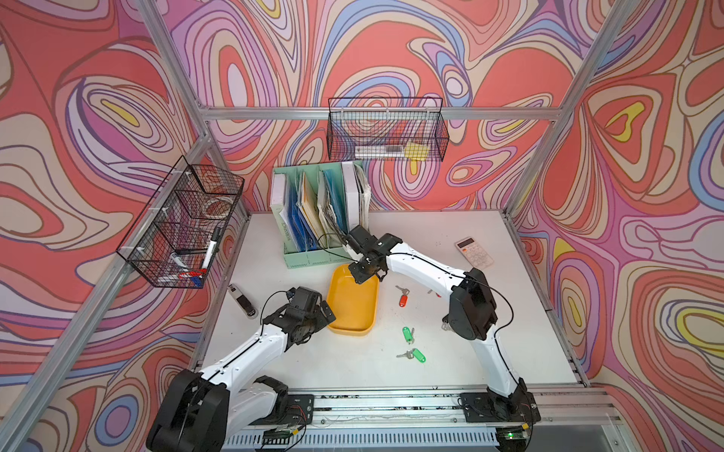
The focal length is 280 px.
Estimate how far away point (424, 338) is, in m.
0.87
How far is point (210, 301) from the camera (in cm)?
100.1
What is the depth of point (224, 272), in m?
1.09
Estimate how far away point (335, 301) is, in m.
0.95
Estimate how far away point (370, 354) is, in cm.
84.8
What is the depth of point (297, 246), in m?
1.01
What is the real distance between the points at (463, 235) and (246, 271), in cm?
99.2
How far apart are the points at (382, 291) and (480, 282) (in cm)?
46.8
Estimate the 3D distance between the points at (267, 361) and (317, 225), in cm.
52.8
